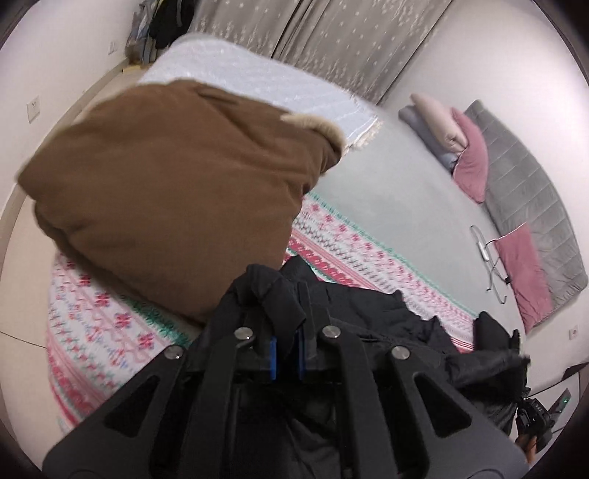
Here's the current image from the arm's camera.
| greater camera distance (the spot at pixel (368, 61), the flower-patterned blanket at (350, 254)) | The spot at pixel (368, 61). |
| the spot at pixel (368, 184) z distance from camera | 19.1 inches. |
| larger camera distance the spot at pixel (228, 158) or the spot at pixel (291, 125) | The spot at pixel (291, 125). |
